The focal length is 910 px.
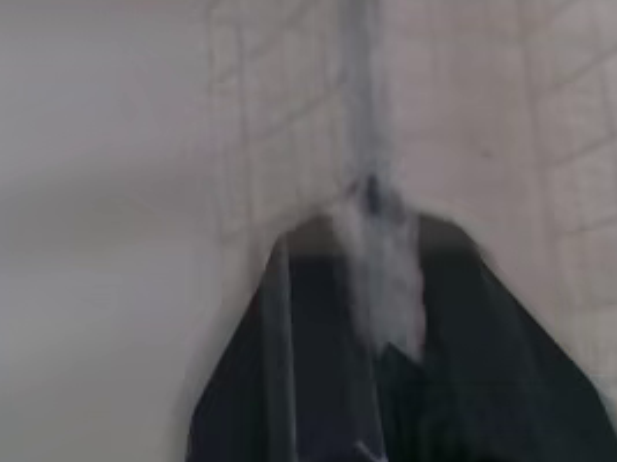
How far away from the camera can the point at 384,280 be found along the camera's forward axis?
74 millimetres

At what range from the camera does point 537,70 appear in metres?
0.204

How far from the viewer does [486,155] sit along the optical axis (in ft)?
0.637

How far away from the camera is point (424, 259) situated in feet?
0.252

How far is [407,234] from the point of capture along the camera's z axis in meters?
0.078

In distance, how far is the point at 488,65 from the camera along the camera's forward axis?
0.652 ft

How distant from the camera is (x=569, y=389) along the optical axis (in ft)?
0.226

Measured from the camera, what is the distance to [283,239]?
79mm
